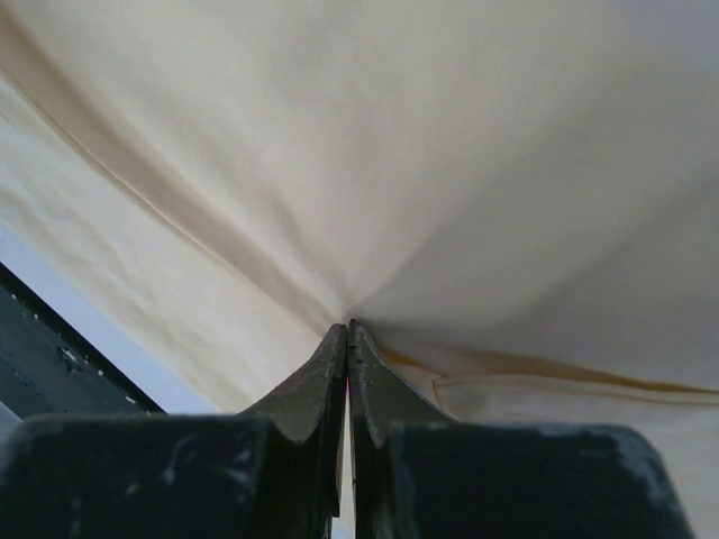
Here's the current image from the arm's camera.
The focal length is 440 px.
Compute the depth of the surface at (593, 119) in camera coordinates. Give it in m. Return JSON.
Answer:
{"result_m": 0.097}
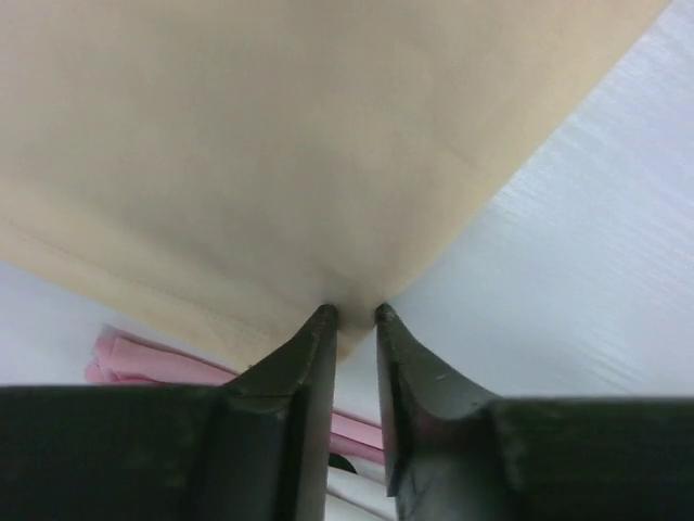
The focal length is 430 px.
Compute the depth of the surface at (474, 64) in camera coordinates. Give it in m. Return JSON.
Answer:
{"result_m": 0.093}
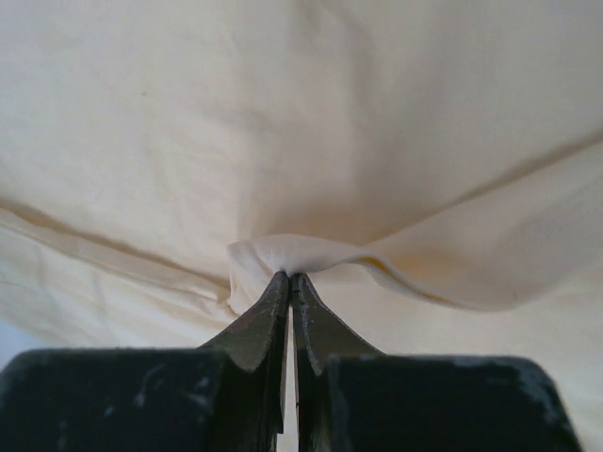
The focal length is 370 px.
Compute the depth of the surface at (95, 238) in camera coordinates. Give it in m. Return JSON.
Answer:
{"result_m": 0.256}
